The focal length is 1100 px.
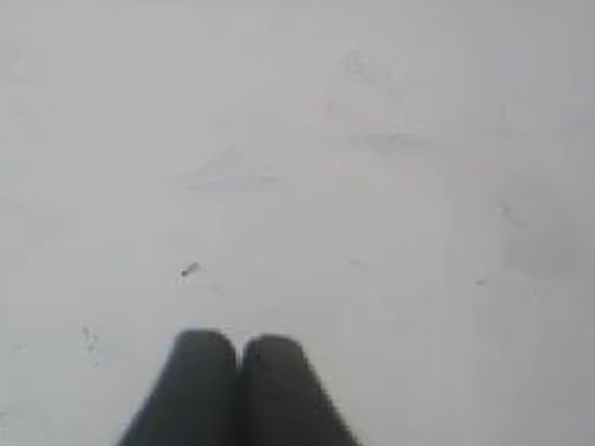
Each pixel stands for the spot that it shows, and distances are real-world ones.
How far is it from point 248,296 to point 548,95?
0.618 feet

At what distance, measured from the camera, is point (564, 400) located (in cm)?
34.8

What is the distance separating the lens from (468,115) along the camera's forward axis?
0.458 metres

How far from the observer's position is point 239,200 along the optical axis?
0.394 meters

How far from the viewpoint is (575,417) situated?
0.343m

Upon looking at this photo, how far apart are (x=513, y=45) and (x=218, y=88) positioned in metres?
0.146

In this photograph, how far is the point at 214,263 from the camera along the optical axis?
1.209 ft

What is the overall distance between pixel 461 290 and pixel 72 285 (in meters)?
0.128

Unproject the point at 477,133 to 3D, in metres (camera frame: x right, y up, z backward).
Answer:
(0.072, 0.036, -0.448)

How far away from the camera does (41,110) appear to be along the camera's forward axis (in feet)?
1.365

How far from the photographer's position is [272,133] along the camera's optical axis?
427 millimetres

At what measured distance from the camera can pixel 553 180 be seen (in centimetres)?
43.3

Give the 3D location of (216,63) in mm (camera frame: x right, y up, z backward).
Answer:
(-34, 67, -458)

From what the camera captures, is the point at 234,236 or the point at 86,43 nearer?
the point at 234,236

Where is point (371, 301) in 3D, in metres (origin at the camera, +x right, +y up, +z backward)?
(0.024, -0.025, -0.366)

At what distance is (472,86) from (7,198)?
0.677 ft

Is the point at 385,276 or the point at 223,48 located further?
the point at 223,48

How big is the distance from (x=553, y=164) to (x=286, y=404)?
359 millimetres

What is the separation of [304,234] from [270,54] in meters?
0.113

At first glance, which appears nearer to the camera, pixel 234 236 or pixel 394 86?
pixel 234 236

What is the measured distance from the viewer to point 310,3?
50.9cm
